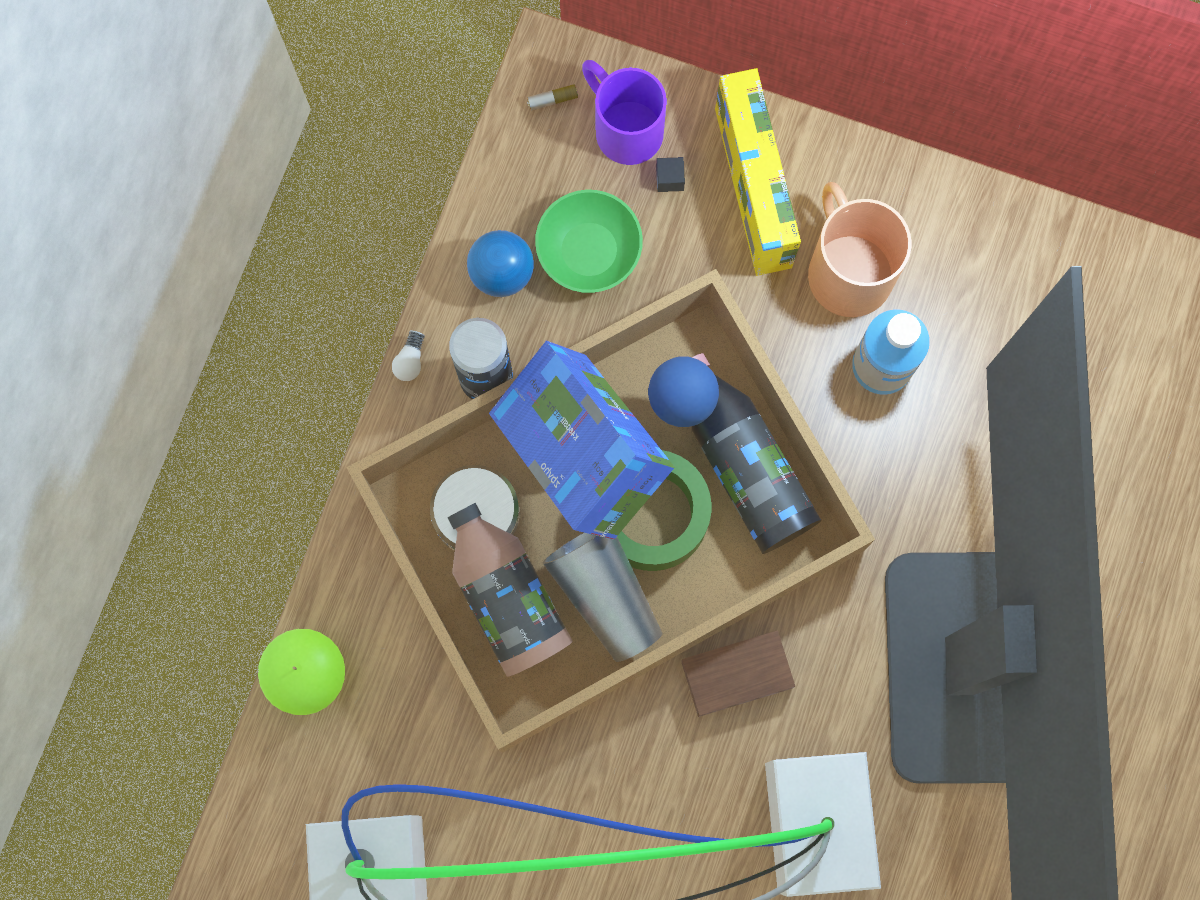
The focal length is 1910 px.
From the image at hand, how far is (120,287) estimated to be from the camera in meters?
2.11

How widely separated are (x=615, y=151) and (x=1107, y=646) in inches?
26.83

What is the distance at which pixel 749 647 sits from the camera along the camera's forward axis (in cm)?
181.3

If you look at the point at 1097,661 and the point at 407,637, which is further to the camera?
the point at 407,637

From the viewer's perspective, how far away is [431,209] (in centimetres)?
256.7

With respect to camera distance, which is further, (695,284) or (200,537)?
(200,537)

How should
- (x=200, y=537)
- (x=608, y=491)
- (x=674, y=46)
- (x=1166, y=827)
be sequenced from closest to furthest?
(x=608, y=491), (x=1166, y=827), (x=674, y=46), (x=200, y=537)

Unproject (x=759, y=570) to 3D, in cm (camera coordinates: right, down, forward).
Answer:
(15.4, 11.7, 185.3)

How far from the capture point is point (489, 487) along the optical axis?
1.83 metres

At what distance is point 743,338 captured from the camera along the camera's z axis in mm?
1830

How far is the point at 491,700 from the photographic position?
182.9cm

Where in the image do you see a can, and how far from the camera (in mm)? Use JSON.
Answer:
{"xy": [470, 491], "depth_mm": 1833}

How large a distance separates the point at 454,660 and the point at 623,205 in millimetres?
481

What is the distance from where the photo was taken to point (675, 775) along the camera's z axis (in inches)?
71.57

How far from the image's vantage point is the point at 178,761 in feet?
7.96

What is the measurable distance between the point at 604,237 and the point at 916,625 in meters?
0.49

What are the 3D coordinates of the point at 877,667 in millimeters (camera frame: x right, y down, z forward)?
(266, 209, 1838)

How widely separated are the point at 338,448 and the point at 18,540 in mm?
527

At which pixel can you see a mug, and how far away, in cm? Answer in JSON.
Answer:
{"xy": [627, 112], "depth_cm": 194.2}
